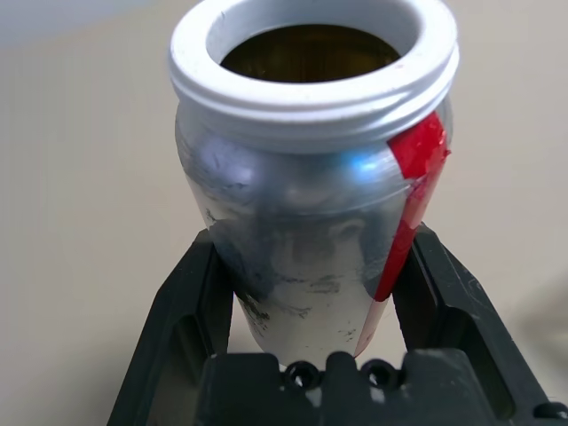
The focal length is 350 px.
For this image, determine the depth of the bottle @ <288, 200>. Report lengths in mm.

It's roughly 58 millimeters from the lens.

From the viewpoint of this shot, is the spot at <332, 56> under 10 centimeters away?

Yes

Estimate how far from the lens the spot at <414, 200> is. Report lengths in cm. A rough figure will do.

Roughly 6 centimeters from the viewpoint.

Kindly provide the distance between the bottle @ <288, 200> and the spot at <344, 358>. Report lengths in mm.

Around 30 millimeters, point to point.

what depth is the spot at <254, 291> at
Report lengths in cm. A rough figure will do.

Depth: 9 centimeters.

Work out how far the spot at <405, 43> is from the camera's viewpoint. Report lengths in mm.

I'd estimate 66 millimeters.

